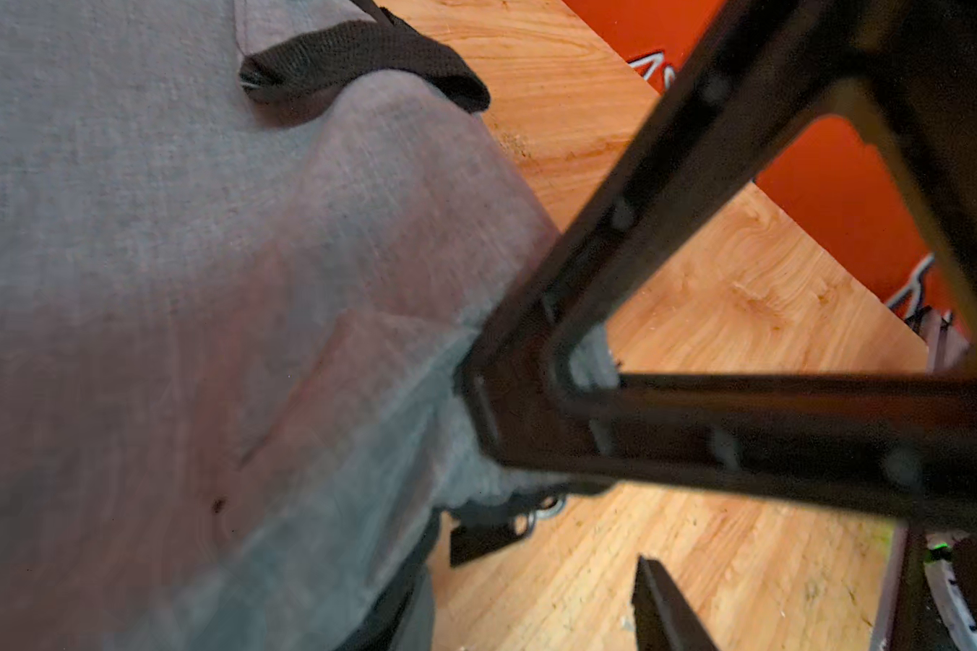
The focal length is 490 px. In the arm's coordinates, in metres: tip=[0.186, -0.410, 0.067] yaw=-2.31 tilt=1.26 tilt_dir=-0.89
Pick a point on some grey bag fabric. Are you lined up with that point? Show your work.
Grey bag fabric: pixel (165, 291)
Spot straight below the gripper: (439, 646)
Gap right in the image ≈ -0.085 m
Gap up in the image ≈ 0.051 m
Image right, in the arm's axes = (cos(yaw), sin(yaw)) = (cos(-2.31), sin(-2.31)) = (-0.674, -0.739)
Image up, in the arm's axes = (-sin(yaw), cos(yaw)) = (0.739, -0.674)
Move = gap right × image right + gap up × image up = -0.085 × (-0.674, -0.739) + 0.051 × (0.739, -0.674) = (0.095, 0.028) m
Target = tip + move = (0.186, -0.410) + (0.095, 0.028) = (0.281, -0.382) m
Distance to move = √(0.095² + 0.028²) = 0.099 m
Lined up (within 0.02 m)? 0.099 ≥ 0.02, so no
